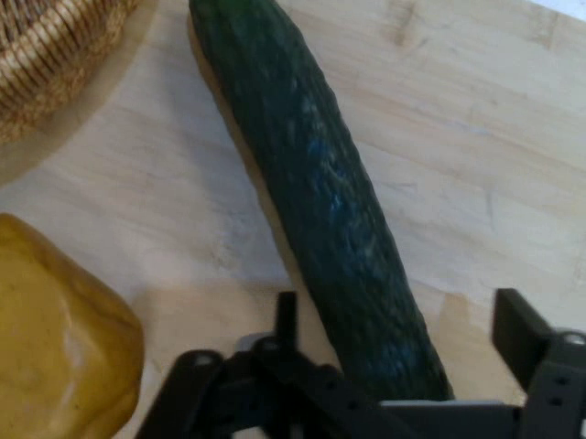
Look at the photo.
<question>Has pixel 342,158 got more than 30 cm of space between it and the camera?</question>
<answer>nope</answer>
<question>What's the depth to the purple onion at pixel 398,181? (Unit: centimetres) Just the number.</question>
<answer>purple onion not visible</answer>
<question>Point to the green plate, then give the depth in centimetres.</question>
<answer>green plate not found</answer>
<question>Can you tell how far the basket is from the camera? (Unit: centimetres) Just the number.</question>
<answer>16.8</answer>
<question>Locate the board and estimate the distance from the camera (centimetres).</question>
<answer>476,137, 24.0 cm</answer>
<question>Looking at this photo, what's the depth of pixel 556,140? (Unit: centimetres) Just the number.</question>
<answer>24.1</answer>
